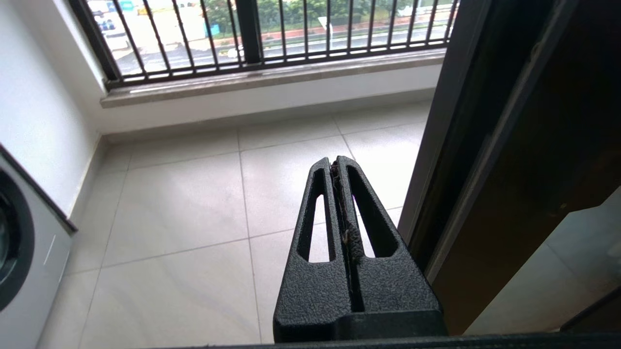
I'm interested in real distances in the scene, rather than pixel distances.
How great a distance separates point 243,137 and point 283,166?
1.145 ft

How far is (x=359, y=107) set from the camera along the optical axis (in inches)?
80.28

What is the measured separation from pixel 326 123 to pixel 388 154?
1.449ft

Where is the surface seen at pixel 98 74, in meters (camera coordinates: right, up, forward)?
(-1.106, 0.542, 1.608)

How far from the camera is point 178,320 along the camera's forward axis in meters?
1.11

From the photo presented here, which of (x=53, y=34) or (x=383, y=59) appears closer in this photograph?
(x=53, y=34)

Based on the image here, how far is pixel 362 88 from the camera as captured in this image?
1.98 m

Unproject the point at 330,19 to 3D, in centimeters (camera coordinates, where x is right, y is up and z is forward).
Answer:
(10.9, 88.5, 172.5)

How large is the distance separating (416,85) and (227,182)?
137.0 centimetres

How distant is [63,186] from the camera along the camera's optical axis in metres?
1.36

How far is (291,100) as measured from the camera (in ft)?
6.30

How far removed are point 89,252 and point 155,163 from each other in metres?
0.56

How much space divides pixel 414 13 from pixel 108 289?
2050mm

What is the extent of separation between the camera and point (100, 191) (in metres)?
1.55

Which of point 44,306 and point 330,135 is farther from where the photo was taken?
point 330,135

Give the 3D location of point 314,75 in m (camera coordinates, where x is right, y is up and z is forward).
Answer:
(0.021, 0.607, 1.838)

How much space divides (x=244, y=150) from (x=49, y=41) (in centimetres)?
100.4

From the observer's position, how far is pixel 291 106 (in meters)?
1.94

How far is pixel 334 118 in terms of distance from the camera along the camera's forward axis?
6.445 feet

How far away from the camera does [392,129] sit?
188.9 centimetres
